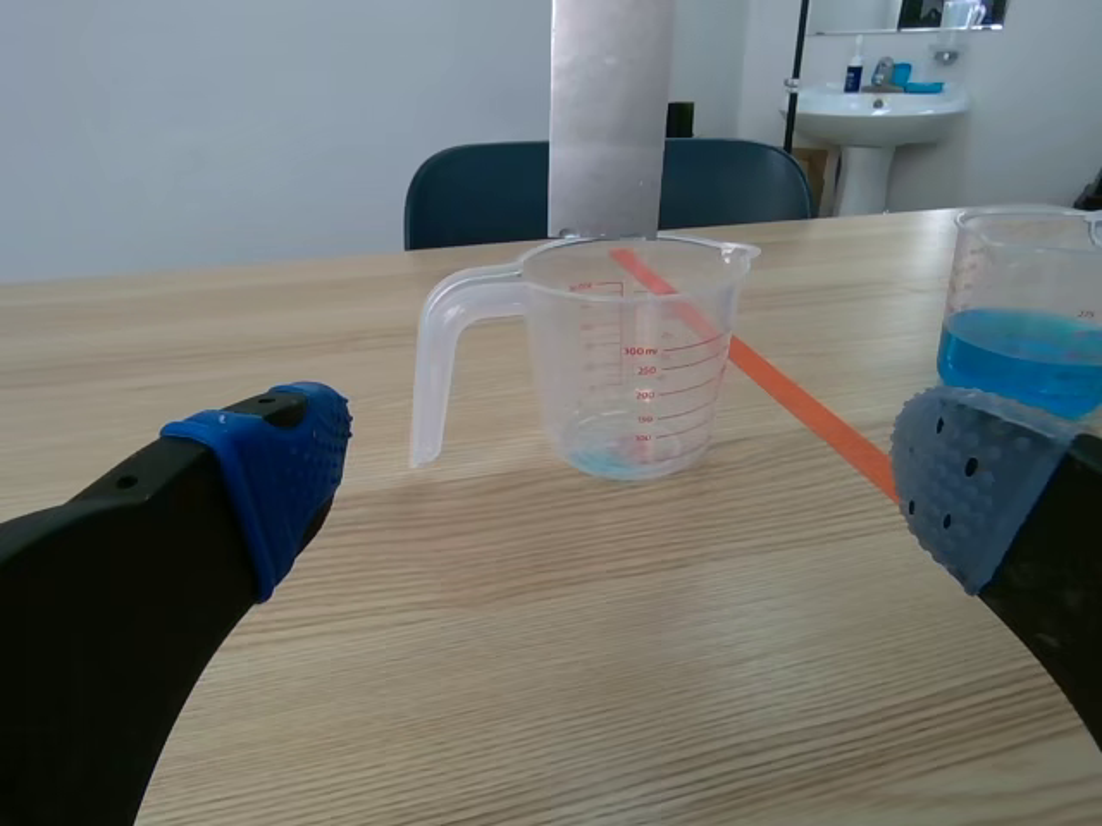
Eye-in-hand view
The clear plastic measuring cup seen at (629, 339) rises 3.5 inches from the table.
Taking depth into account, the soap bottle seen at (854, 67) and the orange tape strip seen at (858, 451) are 73.3 inches apart.
